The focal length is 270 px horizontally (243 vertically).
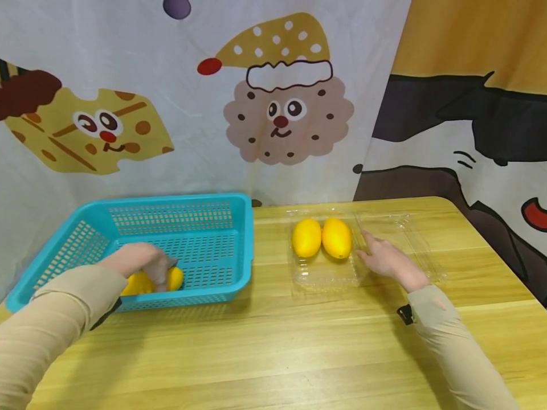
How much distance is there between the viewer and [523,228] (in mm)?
515

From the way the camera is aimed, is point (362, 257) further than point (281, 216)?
No

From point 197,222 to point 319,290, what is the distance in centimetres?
31.9

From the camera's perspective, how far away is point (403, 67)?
0.46 meters

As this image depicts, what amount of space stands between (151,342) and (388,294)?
0.43 m

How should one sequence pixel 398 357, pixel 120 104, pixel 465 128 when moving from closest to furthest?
1. pixel 398 357
2. pixel 120 104
3. pixel 465 128

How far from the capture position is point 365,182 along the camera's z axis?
2.234ft

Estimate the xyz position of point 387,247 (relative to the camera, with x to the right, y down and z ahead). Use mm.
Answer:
(206, 84, 463)

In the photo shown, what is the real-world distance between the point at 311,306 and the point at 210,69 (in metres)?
0.49

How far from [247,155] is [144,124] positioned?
200 millimetres

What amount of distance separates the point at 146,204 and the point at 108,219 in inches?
3.47

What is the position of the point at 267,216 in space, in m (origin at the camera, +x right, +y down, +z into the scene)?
(-0.013, 0.034, 0.689)

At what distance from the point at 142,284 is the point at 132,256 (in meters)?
0.11

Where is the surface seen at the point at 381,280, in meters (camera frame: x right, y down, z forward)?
(0.220, 0.171, 0.526)

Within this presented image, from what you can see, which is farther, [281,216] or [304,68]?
[281,216]

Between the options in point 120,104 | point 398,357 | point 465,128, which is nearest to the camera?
point 398,357

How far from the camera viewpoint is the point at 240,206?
0.58 m

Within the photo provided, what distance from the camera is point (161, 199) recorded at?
23.56 inches

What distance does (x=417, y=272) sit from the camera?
403mm

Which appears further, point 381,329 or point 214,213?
point 214,213

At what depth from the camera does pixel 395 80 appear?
0.48 meters

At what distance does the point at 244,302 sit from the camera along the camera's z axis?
0.51m

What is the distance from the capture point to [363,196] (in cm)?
72.1
